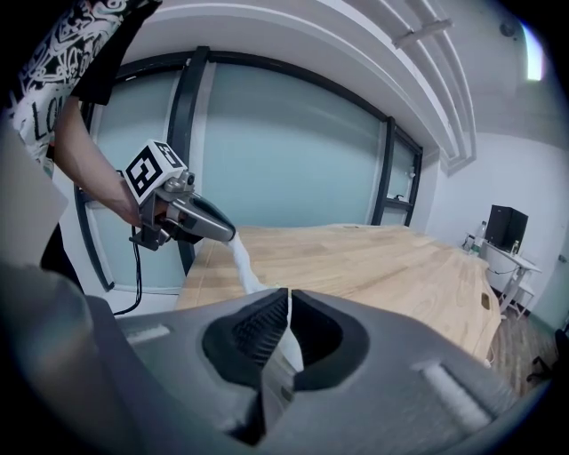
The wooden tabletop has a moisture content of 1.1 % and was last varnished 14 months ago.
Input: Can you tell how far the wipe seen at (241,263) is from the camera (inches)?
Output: 8.2
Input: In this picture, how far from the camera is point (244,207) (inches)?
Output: 35.0
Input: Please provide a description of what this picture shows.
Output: A wide-angle view from a gripper shows its dark jaws and a second, hand-held gripper with a strip of soft white material between them, beside a wooden tabletop in a room with frosted glass panels.
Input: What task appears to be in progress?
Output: Handling a white strip with two grippers
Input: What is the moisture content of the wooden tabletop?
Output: 1.1 %
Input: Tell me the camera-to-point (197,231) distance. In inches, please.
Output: 7.1
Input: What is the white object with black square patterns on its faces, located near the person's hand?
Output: It is a marker cube bearing black-and-white fiducial patterns, attached to a hand-held gripper.
